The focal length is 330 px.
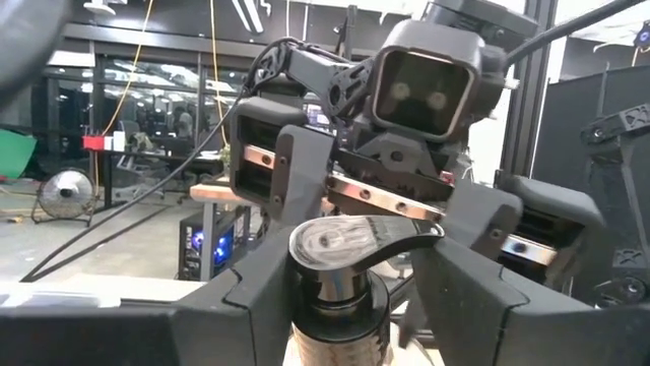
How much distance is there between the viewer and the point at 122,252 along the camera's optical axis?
2710 mm

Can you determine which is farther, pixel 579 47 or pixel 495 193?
pixel 579 47

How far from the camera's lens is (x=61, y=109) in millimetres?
4516

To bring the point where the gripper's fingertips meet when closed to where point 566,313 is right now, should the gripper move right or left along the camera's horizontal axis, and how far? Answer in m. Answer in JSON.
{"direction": "right", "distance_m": 0.024}

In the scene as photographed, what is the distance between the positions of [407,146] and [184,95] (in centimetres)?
491.3

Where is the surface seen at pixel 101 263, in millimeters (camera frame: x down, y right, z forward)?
(587, -1710, 2464)

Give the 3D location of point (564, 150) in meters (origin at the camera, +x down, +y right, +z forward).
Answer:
(-0.246, 1.656, 2.276)

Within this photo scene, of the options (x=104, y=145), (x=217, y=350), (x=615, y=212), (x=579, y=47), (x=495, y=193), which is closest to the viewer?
(x=217, y=350)

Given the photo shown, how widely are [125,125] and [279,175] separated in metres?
4.575

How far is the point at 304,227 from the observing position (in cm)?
9.1

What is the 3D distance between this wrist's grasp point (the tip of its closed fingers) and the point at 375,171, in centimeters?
6.9

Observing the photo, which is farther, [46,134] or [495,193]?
[46,134]

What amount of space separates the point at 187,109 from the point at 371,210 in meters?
4.872

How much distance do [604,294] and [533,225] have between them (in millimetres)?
578

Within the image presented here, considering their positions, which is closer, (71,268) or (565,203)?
(565,203)

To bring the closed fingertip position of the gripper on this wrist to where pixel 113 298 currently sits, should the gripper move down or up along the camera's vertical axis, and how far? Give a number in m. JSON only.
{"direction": "down", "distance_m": 0.090}

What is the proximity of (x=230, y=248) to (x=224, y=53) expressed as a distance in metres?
3.053

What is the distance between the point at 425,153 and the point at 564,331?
0.124 m

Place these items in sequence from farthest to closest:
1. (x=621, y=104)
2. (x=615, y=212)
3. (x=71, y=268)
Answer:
(x=71, y=268) → (x=621, y=104) → (x=615, y=212)

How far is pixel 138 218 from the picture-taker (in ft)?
11.974

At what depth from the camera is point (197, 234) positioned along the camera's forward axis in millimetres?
2208

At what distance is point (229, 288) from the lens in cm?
6.5

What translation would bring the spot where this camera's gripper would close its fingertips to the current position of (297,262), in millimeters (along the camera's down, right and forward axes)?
(0, -17, -29)

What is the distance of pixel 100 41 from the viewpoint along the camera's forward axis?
438.2cm

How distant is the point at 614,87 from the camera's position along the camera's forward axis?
6.387 feet

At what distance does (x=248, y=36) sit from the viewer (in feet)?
14.356

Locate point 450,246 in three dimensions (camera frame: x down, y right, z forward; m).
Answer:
(0.016, 0.033, 0.087)
